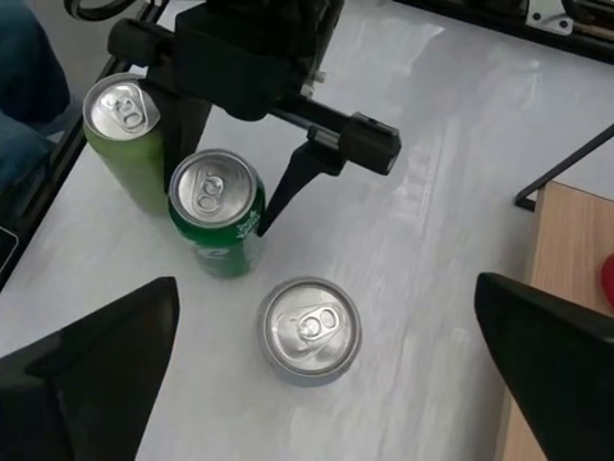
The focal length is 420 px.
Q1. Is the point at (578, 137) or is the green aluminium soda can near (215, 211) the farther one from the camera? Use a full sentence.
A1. Looking at the point at (578, 137) and the green aluminium soda can near (215, 211), the one further back is the point at (578, 137).

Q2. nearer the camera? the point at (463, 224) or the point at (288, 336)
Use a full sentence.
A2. Looking at the point at (463, 224) and the point at (288, 336), what sits nearer the lens is the point at (288, 336).

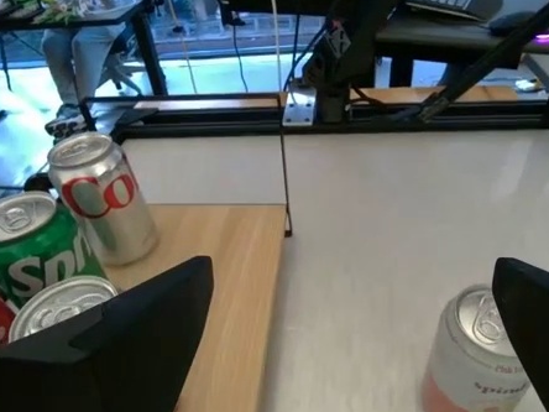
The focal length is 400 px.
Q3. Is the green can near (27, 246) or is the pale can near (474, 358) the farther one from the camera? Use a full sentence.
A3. Looking at the green can near (27, 246) and the pale can near (474, 358), the one further back is the green can.

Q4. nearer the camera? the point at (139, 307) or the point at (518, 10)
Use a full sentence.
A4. Looking at the point at (139, 307) and the point at (518, 10), what sits nearer the lens is the point at (139, 307).

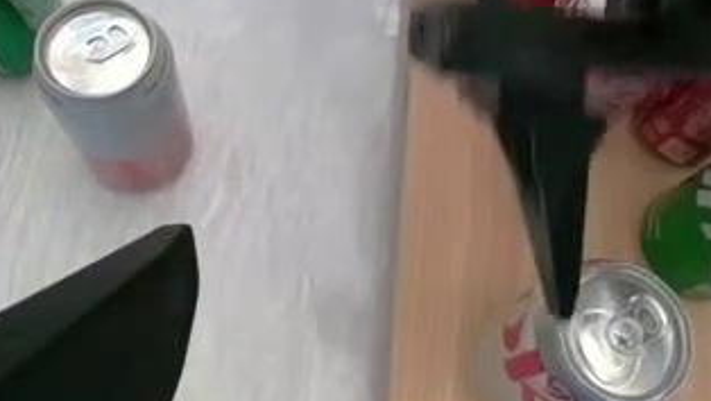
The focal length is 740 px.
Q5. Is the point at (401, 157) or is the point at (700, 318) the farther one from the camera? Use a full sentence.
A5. Looking at the point at (401, 157) and the point at (700, 318), the one further back is the point at (401, 157).

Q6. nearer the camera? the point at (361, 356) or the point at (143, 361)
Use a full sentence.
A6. Looking at the point at (361, 356) and the point at (143, 361), what sits nearer the lens is the point at (143, 361).

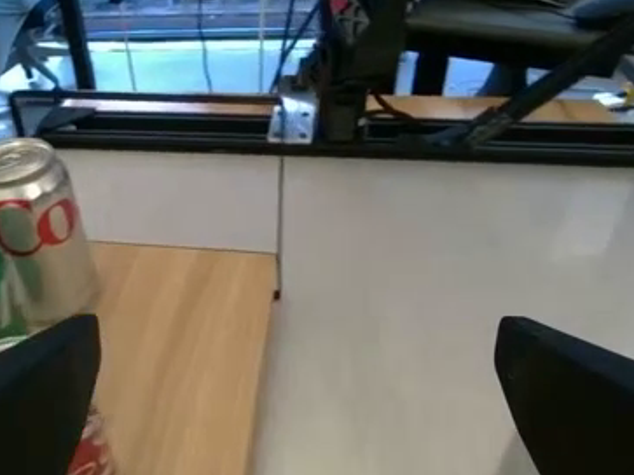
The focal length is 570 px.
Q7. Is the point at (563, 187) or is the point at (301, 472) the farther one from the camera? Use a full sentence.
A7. Looking at the point at (563, 187) and the point at (301, 472), the one further back is the point at (563, 187).

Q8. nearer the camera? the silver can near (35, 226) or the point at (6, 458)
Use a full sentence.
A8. Looking at the silver can near (35, 226) and the point at (6, 458), what sits nearer the lens is the point at (6, 458).

